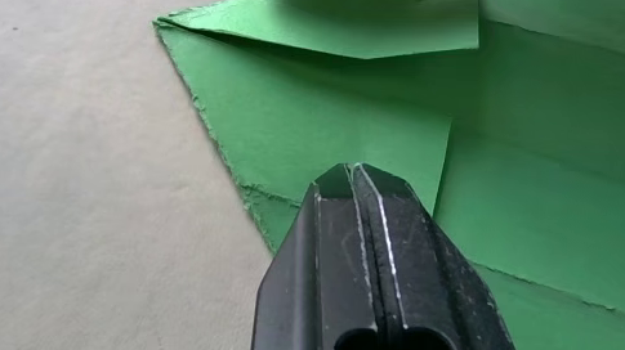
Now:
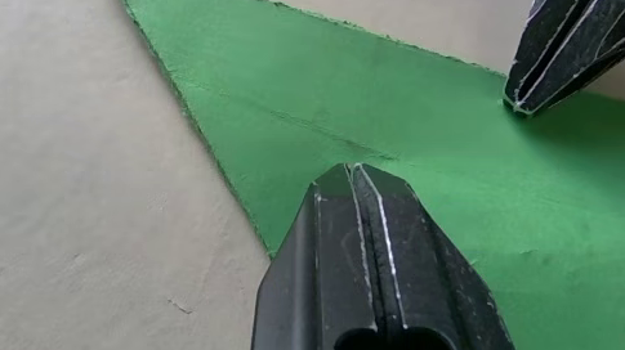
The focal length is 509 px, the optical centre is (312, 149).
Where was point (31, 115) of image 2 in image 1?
[86, 233]
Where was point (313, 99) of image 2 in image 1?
hidden
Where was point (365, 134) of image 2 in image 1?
hidden
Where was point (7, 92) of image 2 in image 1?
[58, 205]
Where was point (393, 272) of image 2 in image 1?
on the gripper
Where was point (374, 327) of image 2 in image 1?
on the gripper
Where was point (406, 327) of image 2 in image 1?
on the gripper
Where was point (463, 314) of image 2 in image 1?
on the gripper
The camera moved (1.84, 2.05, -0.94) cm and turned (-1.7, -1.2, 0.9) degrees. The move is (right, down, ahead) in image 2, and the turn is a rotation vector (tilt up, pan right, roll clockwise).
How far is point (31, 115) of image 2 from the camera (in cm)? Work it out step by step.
Same point in image 1: (86, 233)
Lens distortion: small
With the camera's turn undone = (86, 233) rotated by (1.7, 1.2, -0.9) degrees = (101, 220)
Disparity in y = 220 - 115 = 105 px
Pixels from centre = 220 - 149 = 71 px
Depth = (focal length * move down - pixels from centre * move ahead) / disparity = (509 * 2.05 - 71 * (-0.94)) / 105 = (1043.45 - (-66.74)) / 105 = 1110.19 / 105 = 10.6 cm
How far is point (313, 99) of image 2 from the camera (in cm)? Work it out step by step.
Same point in image 1: hidden, so can't triangulate
Depth ≈ 10.9 cm
